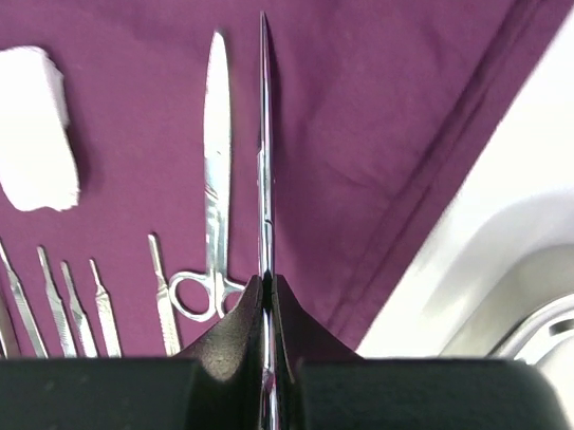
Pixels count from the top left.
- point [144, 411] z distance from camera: 31 millimeters
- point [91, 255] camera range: 213 millimeters
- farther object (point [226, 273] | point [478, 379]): Point [226, 273]
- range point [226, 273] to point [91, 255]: 79 millimeters
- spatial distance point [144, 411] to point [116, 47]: 170 millimeters
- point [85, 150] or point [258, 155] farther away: Point [85, 150]
